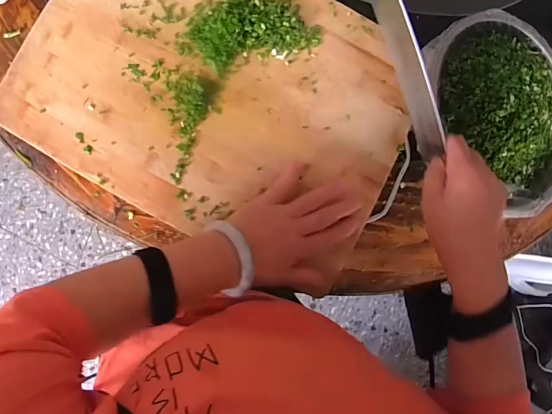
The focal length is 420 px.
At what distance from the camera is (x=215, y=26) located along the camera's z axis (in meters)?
0.41

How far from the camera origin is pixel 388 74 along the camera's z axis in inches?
17.44

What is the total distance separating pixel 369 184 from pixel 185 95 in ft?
0.72

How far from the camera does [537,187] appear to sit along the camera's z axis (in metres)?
0.46

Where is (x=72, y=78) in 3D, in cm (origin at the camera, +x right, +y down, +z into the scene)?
(-22.1, -13.7, 39.8)

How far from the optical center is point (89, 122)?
402mm

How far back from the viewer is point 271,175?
1.418ft

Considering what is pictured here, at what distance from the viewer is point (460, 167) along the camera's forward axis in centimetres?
31.3

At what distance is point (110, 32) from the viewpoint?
395 mm

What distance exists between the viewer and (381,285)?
1.621ft

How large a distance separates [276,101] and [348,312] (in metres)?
1.05

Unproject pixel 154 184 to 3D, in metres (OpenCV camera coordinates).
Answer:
(-0.125, -0.022, 0.415)

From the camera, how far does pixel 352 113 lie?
44.1 cm

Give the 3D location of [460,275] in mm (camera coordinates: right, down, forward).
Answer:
(148, 57, 306)
